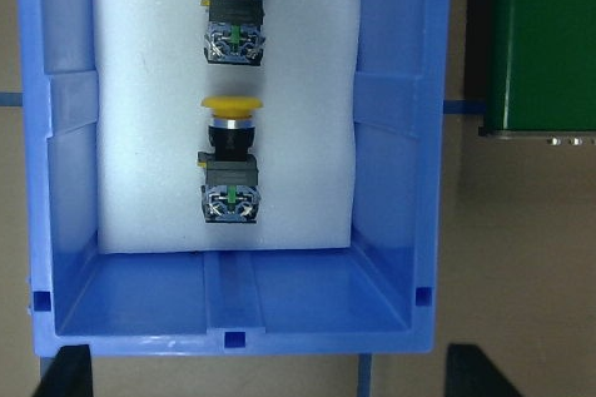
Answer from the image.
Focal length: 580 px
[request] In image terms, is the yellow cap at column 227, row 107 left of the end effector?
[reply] Yes
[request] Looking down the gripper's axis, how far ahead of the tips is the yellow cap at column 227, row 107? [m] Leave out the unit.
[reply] 0.21
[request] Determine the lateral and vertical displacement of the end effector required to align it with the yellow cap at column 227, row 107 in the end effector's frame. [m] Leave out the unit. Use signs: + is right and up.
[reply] [-0.01, 0.06]
